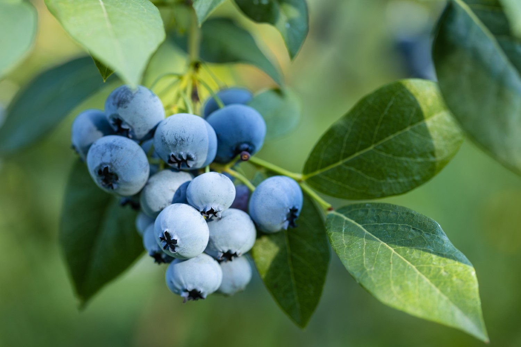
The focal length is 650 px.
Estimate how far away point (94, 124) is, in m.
0.171
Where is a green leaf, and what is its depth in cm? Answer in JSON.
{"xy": [385, 143], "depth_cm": 17.8}
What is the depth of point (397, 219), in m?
0.162
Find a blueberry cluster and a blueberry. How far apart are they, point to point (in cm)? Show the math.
Blueberry cluster: pixel (187, 185), depth ≈ 16.4 cm
Blueberry: pixel (185, 141), depth ≈ 15.6 cm
Difference in the image plane ≈ 1.1 cm
Depth difference = 16.4 − 15.6 = 0.8 cm
Distance = √(difference in the image plane² + depth difference²) = √(1.1² + 0.8²) = 1.4 cm
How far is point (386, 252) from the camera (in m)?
0.156
